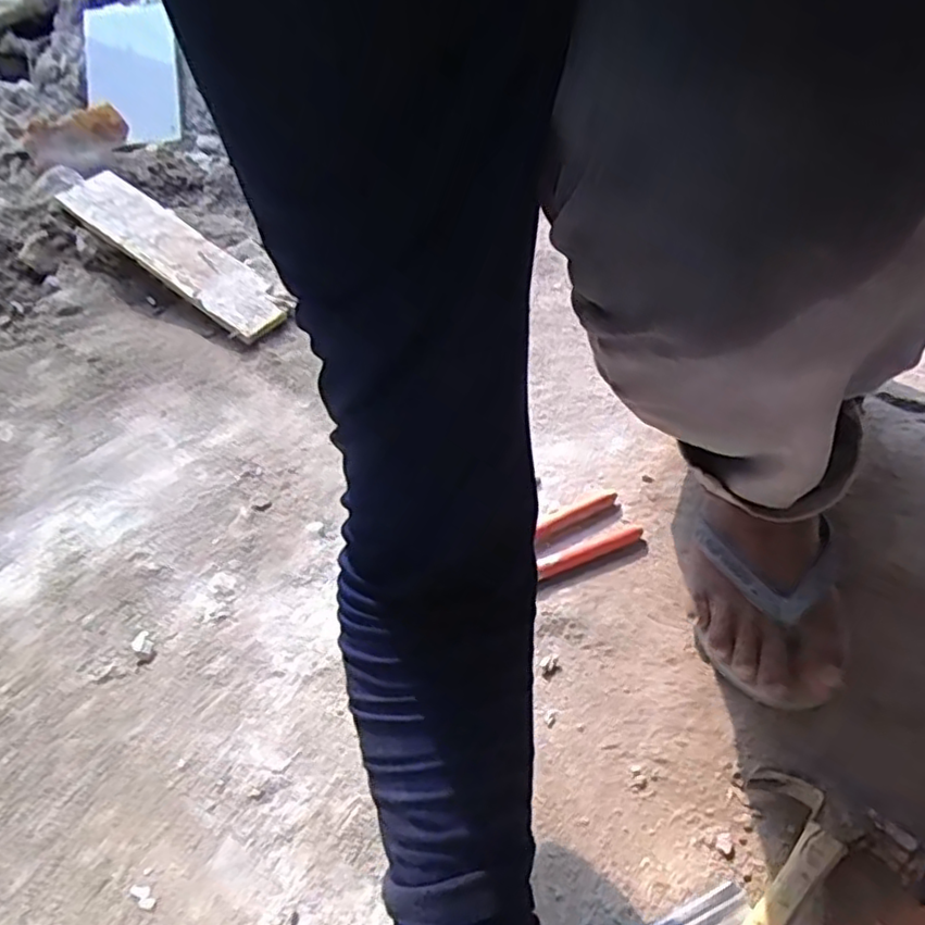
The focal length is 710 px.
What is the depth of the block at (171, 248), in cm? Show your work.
Endpoints: (79, 181), (276, 329)
Actual size ≈ 26.4 cm
Apparent size = √((276 - 79)² + (329 - 181)²) = 246 px
Distance from the camera = focal length × actual size / apparent size = 710 × 26.4 / 246 = 76.2 cm
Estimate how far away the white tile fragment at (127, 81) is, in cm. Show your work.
Endpoints: (128, 4), (136, 144)
Actual size ≈ 17.3 cm
Apparent size = √((136 - 128)² + (144 - 4)²) = 140 px
Distance from the camera = focal length × actual size / apparent size = 710 × 17.3 / 140 = 87.7 cm
